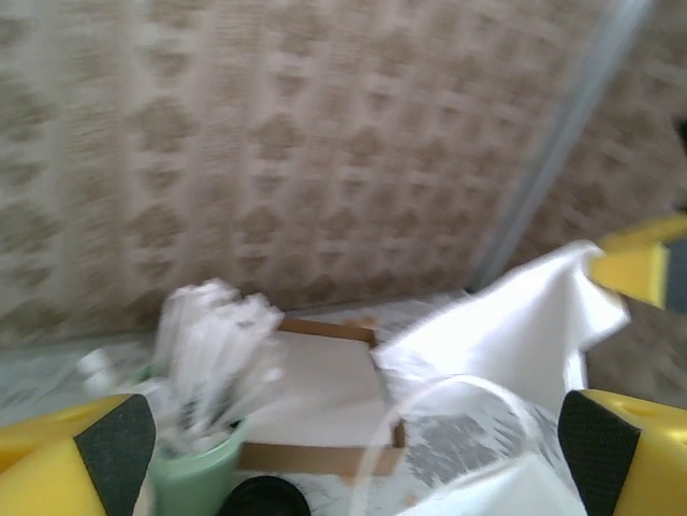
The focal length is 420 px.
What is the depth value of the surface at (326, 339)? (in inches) ~25.1 inches.
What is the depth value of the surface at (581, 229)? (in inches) ~31.7 inches.
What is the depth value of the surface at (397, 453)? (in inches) ~19.2 inches.
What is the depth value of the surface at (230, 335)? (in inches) ~13.9 inches.
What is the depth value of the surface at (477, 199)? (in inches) ~33.2 inches.
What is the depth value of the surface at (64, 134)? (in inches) ~17.1 inches.
